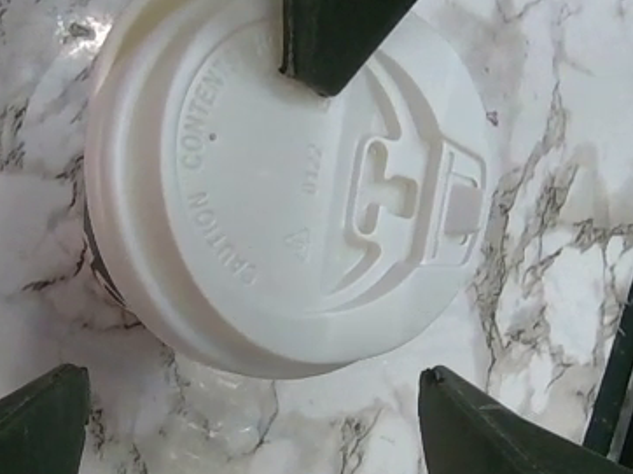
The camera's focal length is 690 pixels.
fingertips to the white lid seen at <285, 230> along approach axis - 1.3 centimeters.
